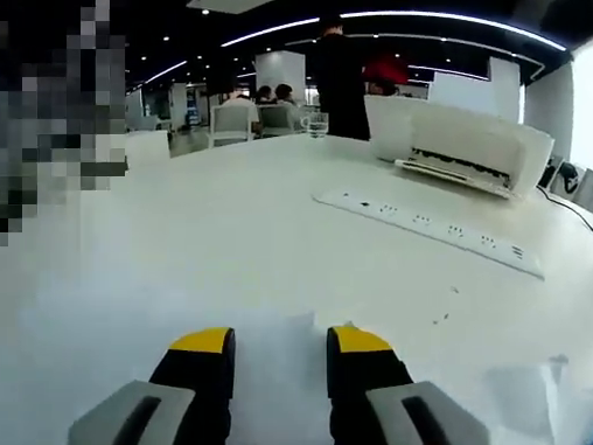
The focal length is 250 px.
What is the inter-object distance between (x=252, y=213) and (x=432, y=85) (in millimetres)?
701

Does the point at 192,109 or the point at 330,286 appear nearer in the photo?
the point at 330,286

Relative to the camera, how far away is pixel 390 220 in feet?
0.822

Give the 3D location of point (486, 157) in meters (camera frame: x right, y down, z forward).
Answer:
(0.402, -0.133, 0.388)

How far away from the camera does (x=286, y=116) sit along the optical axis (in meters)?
2.601

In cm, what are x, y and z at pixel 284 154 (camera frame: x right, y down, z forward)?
(-2.7, -15.3, 54.0)

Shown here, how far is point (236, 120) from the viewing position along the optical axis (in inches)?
93.41

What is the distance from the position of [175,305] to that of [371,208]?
8.95 inches

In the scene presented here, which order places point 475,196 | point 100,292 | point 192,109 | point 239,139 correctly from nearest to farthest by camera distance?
1. point 100,292
2. point 475,196
3. point 239,139
4. point 192,109

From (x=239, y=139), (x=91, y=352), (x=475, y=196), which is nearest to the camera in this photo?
(x=91, y=352)

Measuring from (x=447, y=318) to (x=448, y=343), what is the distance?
0.85 inches

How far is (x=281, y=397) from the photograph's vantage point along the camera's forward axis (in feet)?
0.292

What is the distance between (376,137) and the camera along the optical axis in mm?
509

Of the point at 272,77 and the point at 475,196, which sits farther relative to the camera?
the point at 272,77

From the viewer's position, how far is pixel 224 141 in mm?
2400

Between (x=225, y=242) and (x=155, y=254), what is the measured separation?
6.4cm

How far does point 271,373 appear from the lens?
0.332ft

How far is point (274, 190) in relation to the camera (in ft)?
1.078

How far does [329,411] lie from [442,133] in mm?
519

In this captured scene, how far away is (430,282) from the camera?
6.30 inches

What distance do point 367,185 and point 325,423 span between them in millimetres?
327

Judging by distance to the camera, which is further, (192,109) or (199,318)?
(192,109)

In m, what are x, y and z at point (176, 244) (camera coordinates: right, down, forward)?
(-0.107, 0.020, 0.201)
